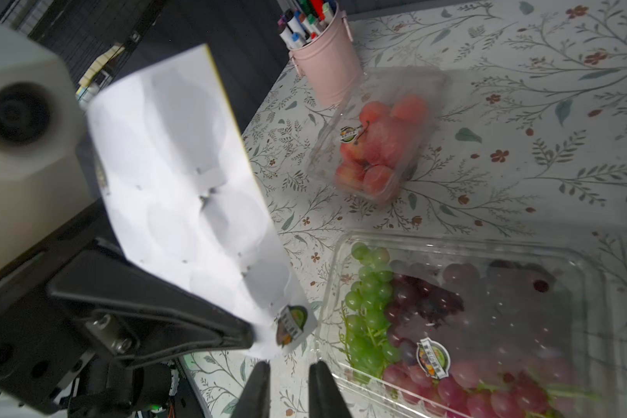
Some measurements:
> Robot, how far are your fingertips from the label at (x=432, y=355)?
Roughly 14 cm.
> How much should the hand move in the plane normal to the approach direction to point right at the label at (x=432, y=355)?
10 cm right / 7 cm down.
